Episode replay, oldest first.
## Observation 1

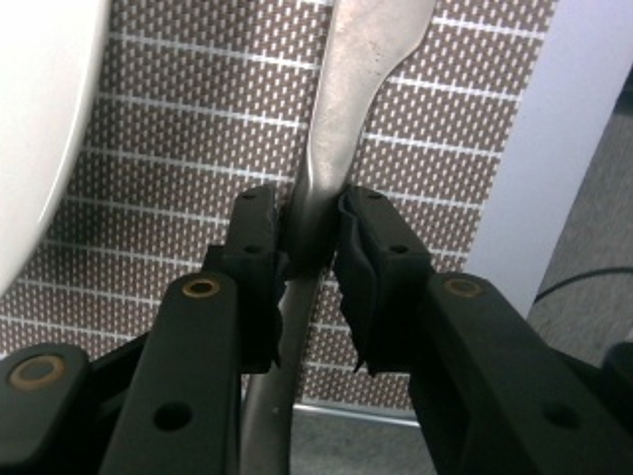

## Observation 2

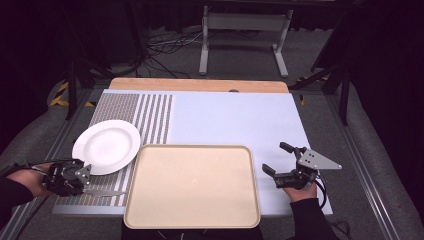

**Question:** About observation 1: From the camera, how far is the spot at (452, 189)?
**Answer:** 10.8 centimetres

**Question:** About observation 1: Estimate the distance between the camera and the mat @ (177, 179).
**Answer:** 10.1 centimetres

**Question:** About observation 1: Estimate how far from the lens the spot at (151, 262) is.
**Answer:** 10.9 centimetres

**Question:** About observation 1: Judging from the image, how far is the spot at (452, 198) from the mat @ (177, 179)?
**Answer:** 6.8 centimetres

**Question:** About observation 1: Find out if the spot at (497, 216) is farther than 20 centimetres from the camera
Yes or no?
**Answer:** no

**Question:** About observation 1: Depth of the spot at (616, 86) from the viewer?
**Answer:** 10.2 centimetres

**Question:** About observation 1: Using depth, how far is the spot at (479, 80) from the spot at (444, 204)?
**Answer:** 2.9 centimetres

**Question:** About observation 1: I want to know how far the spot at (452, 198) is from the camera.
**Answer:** 10.9 centimetres

